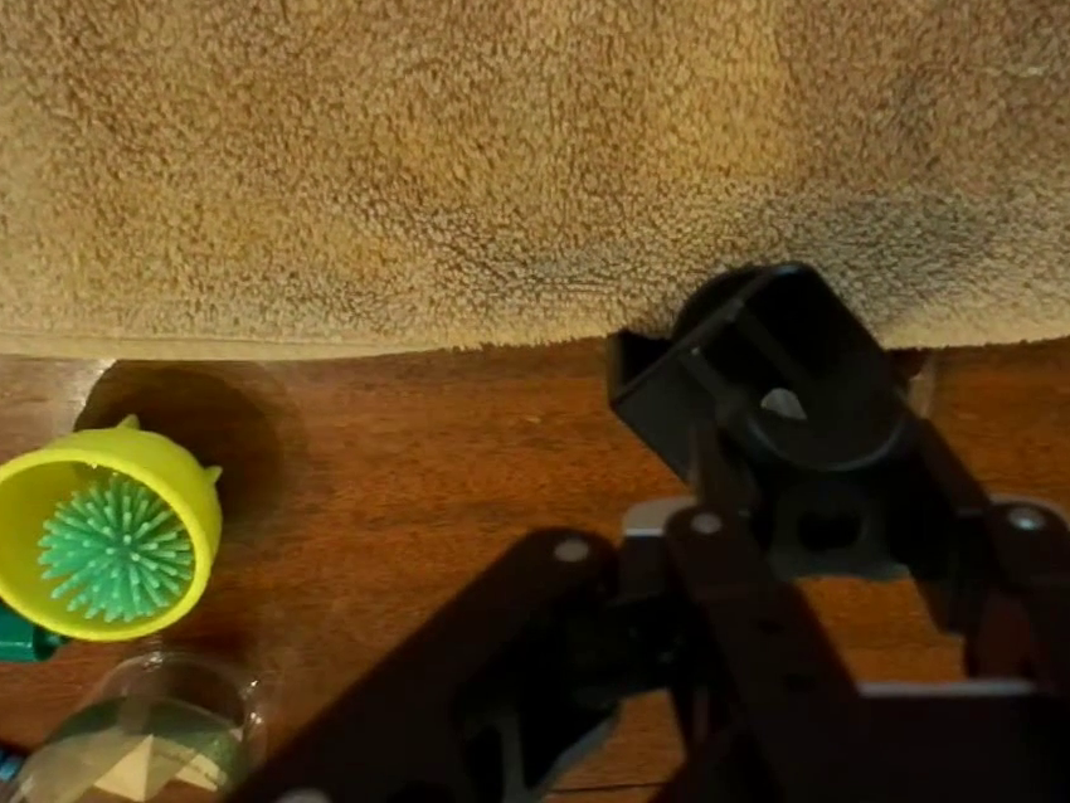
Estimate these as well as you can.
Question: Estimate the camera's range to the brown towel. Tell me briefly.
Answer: Maybe 8.9 inches.

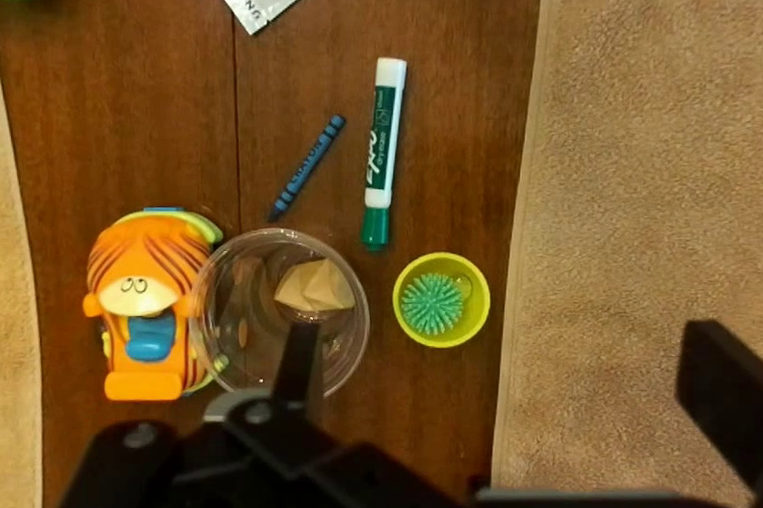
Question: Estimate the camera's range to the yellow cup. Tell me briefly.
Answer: Maybe 16.1 inches.

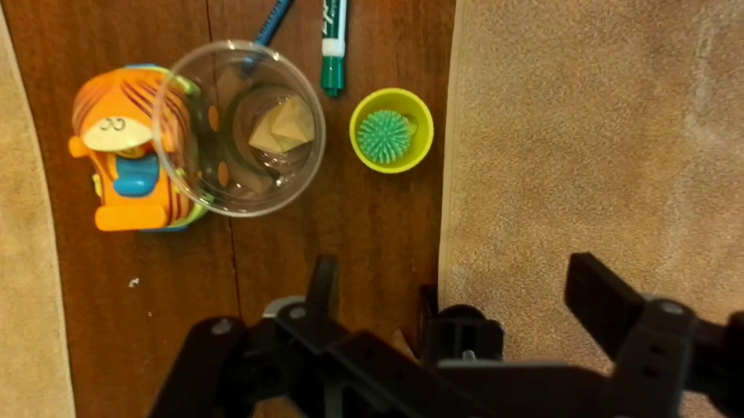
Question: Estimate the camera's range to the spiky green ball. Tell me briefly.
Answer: Maybe 11.9 inches.

